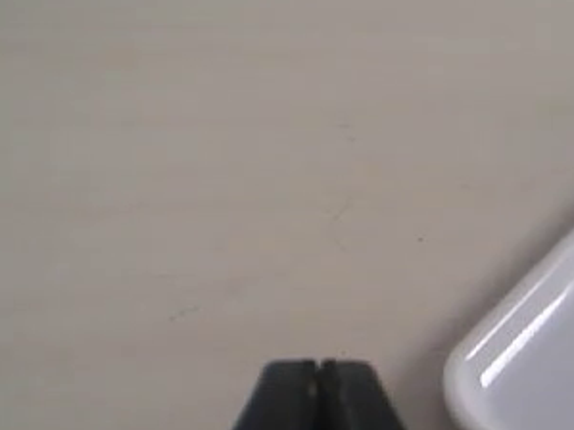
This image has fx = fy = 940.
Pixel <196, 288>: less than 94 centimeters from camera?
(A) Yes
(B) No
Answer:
A
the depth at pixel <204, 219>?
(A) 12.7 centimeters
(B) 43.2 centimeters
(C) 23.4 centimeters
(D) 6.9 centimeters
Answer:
B
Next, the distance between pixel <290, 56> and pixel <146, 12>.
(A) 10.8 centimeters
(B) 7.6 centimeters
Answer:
A
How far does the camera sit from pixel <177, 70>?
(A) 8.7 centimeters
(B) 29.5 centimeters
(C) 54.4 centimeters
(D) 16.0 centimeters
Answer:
C
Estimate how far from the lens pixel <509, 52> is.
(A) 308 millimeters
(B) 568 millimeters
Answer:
B
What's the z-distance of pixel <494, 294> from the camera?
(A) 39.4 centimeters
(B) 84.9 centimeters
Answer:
A
